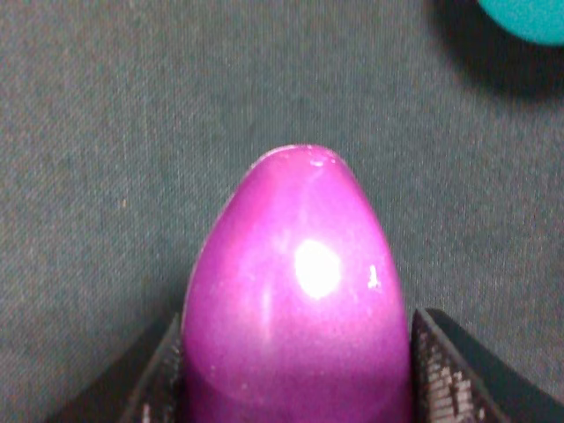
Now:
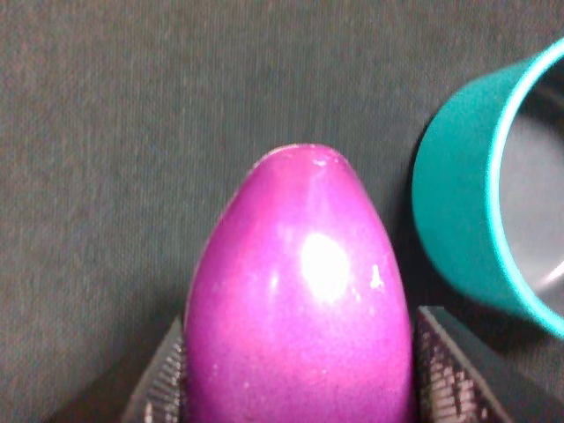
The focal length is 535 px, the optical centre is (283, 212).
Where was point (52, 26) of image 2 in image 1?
out of view
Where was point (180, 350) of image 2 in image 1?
moved
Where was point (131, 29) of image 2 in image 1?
out of view
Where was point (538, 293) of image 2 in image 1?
out of view
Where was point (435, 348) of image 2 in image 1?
on the gripper
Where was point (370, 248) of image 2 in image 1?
moved
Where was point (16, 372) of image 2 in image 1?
[73, 95]
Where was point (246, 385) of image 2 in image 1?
moved
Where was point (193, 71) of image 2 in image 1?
out of view
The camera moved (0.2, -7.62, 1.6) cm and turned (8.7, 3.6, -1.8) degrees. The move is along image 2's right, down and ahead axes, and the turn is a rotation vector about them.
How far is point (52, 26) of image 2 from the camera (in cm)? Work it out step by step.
In image 1: out of view, so can't triangulate
Estimated depth ≈ 19.9 cm
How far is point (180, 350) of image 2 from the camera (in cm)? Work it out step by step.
In image 1: it moved, so can't triangulate
Estimated depth ≈ 11.3 cm
